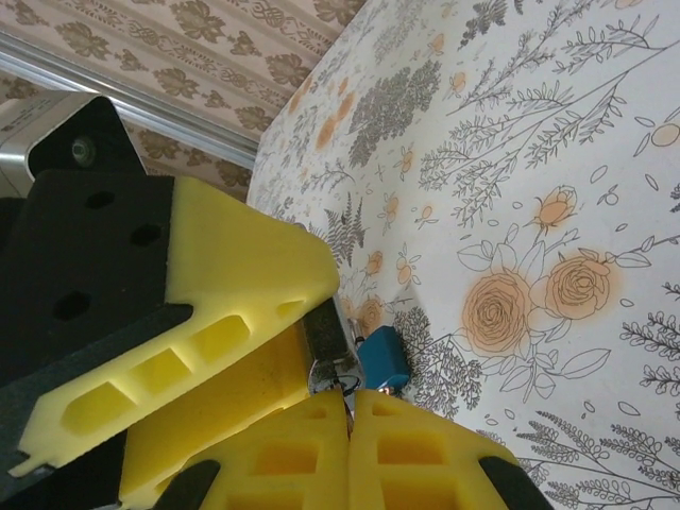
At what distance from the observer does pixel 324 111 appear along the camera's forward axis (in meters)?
0.492

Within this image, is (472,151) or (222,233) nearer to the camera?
(222,233)

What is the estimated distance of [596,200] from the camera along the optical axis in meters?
0.171

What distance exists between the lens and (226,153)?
2.563ft

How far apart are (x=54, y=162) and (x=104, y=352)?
3.49 inches

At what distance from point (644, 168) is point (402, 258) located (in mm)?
146

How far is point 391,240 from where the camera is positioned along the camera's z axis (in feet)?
0.965

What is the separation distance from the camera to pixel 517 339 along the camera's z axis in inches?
7.27

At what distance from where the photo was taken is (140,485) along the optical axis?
0.093 metres

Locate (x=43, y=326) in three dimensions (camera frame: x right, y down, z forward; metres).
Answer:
(-0.046, 0.011, 0.063)

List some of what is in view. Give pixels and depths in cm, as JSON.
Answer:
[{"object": "key", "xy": [336, 385], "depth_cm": 9.2}]

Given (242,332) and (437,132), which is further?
(437,132)

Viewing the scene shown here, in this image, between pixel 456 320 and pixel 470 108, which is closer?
pixel 456 320

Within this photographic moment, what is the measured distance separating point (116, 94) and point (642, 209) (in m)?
0.763

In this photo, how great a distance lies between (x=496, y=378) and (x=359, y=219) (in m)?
0.185

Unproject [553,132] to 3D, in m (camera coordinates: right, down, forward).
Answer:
(0.102, -0.060, 0.200)

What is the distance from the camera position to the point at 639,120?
166 millimetres

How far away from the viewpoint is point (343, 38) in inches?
20.12
